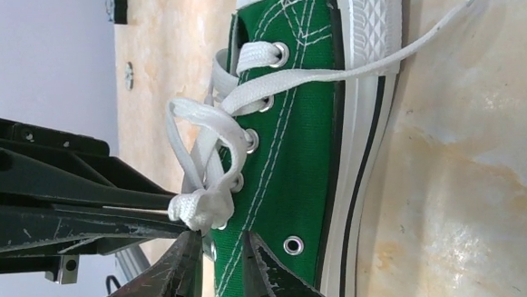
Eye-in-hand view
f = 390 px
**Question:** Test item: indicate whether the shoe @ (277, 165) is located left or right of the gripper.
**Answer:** Right

